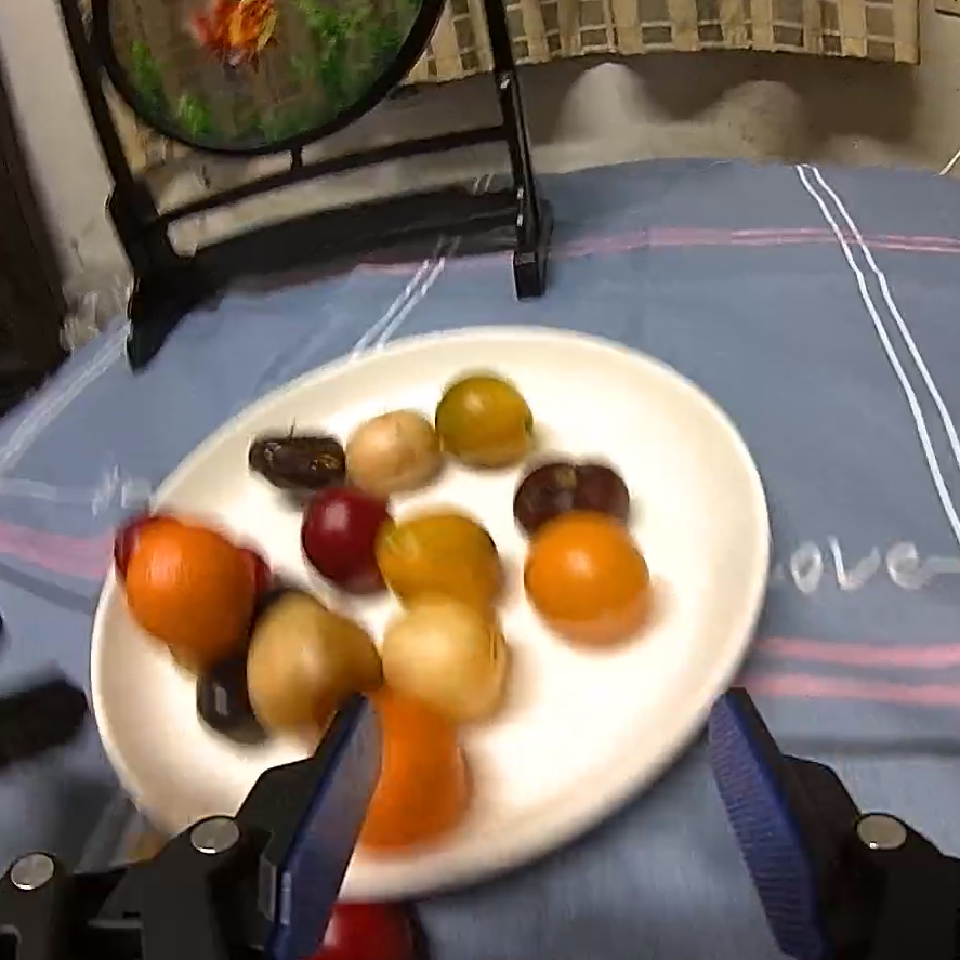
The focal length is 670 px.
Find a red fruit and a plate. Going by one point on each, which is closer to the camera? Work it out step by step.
Red fruit: at (339, 534), depth ≈ 22.3 cm
Plate: at (591, 724), depth ≈ 19.1 cm
Compare the depths: 19.1 < 22.3
Closer: plate
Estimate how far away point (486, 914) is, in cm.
15.9
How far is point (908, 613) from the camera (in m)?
0.198
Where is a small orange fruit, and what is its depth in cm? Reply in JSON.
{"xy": [188, 577], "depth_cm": 17.8}
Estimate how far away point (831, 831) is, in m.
0.076
